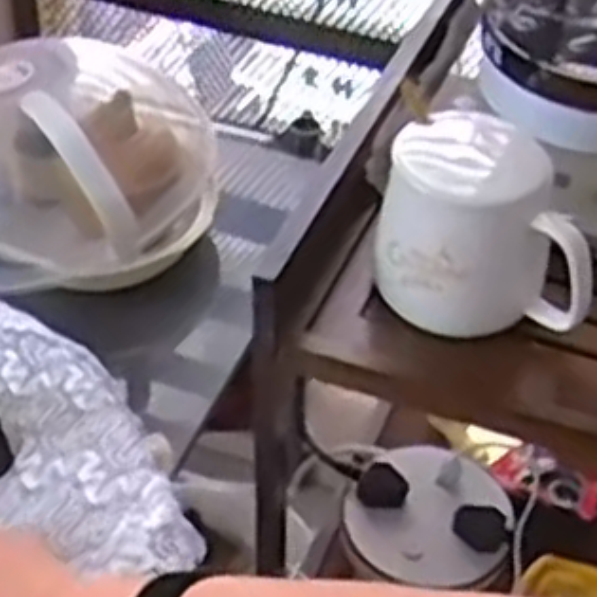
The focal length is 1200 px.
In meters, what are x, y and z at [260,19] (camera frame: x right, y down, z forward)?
(-0.041, -0.303, 1.312)

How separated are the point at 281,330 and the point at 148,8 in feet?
2.635

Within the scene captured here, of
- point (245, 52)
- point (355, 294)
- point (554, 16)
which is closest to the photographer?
point (355, 294)

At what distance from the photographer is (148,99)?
1013mm

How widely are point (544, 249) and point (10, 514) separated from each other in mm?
324

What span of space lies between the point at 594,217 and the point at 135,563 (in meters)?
0.336

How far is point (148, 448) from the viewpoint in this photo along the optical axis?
2.403 feet

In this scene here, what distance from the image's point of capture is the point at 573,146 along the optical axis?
0.775 meters

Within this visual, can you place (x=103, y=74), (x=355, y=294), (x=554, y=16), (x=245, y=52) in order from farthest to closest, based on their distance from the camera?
1. (x=245, y=52)
2. (x=103, y=74)
3. (x=554, y=16)
4. (x=355, y=294)

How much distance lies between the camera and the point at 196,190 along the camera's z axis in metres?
1.008

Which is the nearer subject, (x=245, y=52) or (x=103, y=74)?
(x=103, y=74)

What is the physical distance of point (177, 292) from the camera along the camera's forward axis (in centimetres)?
99.5

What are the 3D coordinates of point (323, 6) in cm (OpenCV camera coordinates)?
(2.6, -30.8, 126.7)

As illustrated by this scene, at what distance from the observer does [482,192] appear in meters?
0.615

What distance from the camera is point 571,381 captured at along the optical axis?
2.185 ft

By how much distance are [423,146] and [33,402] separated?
27.9 cm

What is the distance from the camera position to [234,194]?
153.5 centimetres

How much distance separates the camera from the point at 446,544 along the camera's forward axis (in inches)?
33.92

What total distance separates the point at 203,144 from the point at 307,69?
325 millimetres

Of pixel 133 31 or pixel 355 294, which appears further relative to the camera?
pixel 133 31

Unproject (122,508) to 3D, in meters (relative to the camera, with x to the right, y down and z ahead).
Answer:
(-0.096, 0.116, 0.676)

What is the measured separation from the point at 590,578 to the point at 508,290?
1.019 ft
